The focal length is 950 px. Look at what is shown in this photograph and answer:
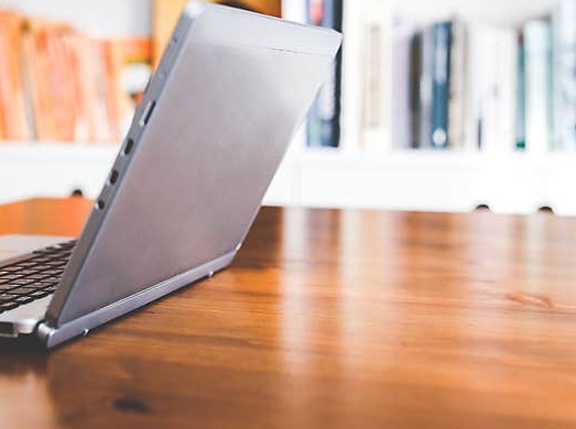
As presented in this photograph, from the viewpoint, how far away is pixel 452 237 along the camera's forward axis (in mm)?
1104

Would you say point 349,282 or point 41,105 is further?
point 41,105

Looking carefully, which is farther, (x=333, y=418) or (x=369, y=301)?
(x=369, y=301)

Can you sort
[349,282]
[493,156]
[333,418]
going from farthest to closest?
[493,156] → [349,282] → [333,418]

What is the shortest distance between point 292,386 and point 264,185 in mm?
391

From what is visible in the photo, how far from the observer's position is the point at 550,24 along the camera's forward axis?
200 centimetres

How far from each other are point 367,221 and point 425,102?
825mm

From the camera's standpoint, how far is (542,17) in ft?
7.18

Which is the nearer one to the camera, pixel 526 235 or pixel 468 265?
pixel 468 265

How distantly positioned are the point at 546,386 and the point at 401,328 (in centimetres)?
14

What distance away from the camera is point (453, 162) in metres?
1.95

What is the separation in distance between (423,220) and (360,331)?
0.64 meters

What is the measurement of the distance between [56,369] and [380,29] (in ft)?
5.14

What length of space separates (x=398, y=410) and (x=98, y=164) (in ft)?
5.56

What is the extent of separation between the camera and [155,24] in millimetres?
2299

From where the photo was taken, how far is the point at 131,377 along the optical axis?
512mm

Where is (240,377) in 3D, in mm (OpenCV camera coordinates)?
(-26, 88, 516)

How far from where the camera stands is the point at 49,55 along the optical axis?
2189 millimetres

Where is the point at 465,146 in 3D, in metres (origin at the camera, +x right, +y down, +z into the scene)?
(0.37, -0.14, 2.00)

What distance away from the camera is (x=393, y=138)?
2.05m

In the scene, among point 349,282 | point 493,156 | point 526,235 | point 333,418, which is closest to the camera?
point 333,418

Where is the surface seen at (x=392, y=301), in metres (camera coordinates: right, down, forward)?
(0.08, 0.07, 0.73)

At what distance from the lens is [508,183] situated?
6.38 ft
